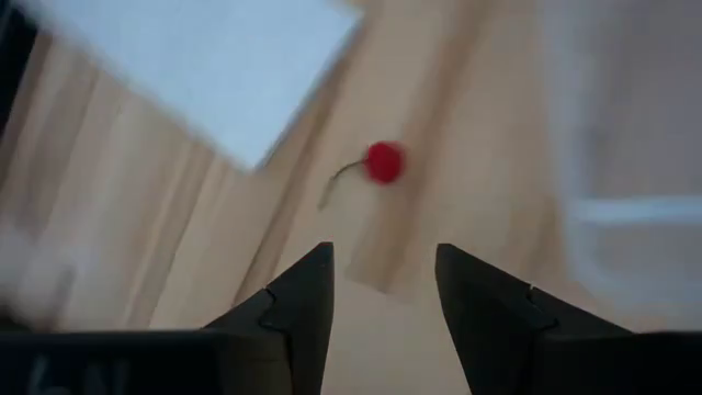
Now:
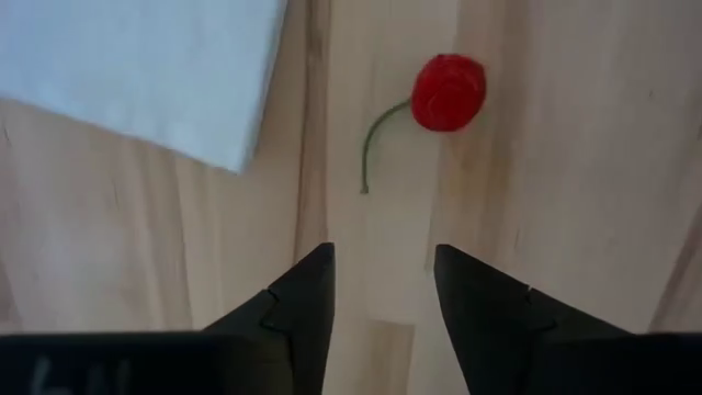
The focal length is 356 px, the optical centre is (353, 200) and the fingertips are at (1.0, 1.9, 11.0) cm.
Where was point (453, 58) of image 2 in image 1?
[390, 144]
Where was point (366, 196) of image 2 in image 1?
[322, 212]
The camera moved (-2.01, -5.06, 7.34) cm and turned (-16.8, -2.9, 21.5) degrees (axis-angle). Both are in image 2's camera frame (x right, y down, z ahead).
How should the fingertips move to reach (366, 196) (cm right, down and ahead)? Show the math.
In image 1: (322, 212)
Lens distortion: small
With the camera's turn undone = (322, 212) rotated by (16.8, 2.9, -21.5) degrees = (326, 116)
Shift in y = 116 − 196 = -80 px
Pixels from centre = 116 − 200 = -84 px
Depth = (focal length × move down − pixels from centre × move ahead) ÷ shift = (356 × (-5.06) − (-84) × 7.34) ÷ (-80) = (-1801.36 − (-616.56)) ÷ (-80) = -1184.8 ÷ (-80) = 14.8 cm
Right of the camera = (x − centre x) × depth ÷ focal length = (366 − 353) × 14.8 ÷ 356 = 0.5 cm
Down from the camera = (y − centre y) × depth ÷ focal length = (196 − 200) × 14.8 ÷ 356 = -0.2 cm
Offset = (right, down, depth) − fingertips = (0.5, -0.2, 14.8) − (1.0, 1.9, 11.0) = (-0.5, -2.1, 3.8) cm
Between the fingers? no
